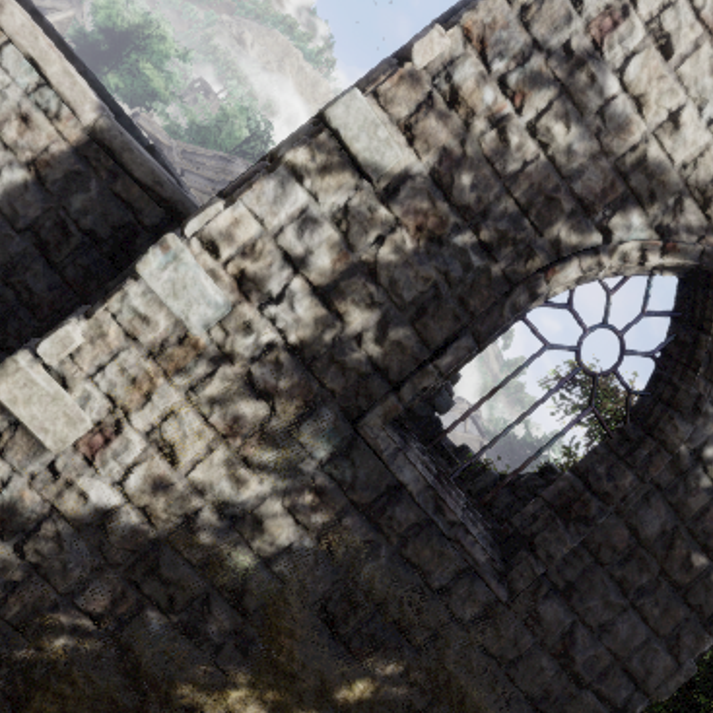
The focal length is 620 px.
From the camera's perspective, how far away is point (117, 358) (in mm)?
4472

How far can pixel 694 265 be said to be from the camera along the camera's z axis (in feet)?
17.3

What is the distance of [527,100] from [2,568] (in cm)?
525

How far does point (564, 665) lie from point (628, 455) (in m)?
1.97

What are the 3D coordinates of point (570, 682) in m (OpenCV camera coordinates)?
(1.90, 2.86, 6.02)

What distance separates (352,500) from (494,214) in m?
2.52

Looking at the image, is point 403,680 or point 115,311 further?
point 403,680

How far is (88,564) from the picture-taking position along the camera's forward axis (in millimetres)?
4812

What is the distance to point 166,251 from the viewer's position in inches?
169

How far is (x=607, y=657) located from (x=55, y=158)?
6.62 meters

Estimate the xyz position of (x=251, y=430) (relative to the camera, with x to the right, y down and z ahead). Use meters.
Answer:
(-0.81, 0.53, 4.82)

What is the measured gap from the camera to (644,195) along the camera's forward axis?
5.01 m

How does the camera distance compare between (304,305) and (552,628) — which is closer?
(304,305)

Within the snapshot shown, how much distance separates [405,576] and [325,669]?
1000 mm

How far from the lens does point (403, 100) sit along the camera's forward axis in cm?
442

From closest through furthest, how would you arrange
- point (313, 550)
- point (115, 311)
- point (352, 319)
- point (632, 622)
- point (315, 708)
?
point (115, 311), point (352, 319), point (313, 550), point (315, 708), point (632, 622)

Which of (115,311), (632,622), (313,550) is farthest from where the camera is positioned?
(632,622)

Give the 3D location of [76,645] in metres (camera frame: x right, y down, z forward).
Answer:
(-2.14, 2.16, 4.95)

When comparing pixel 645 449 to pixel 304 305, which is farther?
pixel 645 449

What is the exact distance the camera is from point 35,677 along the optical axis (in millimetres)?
4935

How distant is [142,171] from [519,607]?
16.5ft

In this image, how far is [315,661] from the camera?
17.7ft

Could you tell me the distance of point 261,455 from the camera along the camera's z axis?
4.88 m
